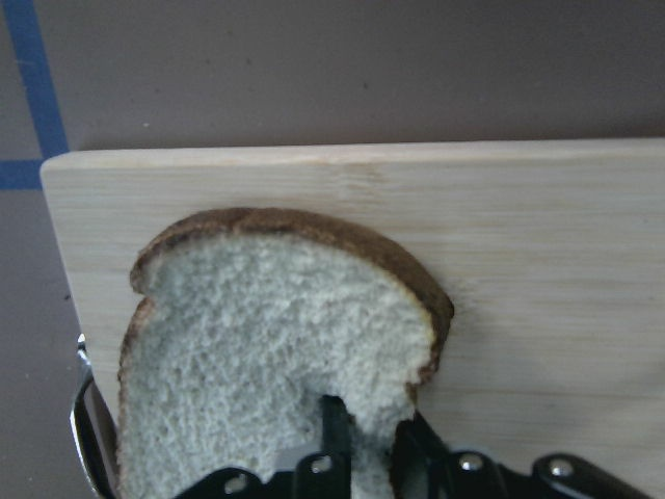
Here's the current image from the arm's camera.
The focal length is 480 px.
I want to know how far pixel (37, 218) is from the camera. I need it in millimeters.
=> 165
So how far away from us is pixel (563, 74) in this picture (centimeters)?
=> 12.6
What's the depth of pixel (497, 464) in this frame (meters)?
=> 0.116
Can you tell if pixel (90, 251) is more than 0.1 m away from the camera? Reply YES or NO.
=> YES
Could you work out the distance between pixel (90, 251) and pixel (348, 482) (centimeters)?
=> 10.3
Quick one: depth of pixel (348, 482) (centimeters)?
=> 11.4
